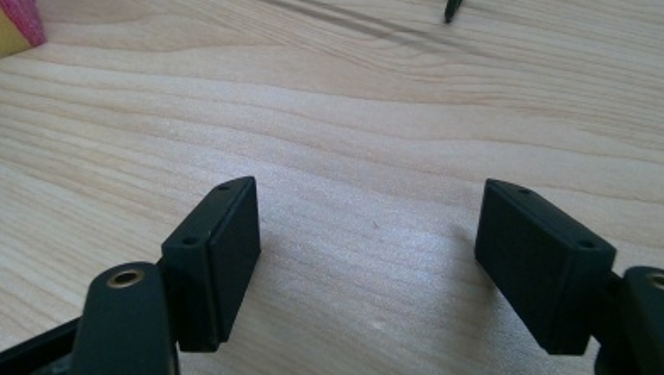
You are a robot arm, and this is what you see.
What distance separates the sponge from the camera (inches)? No need to be exact. Just the number. If something is missing from the image, reply 'missing'.
5
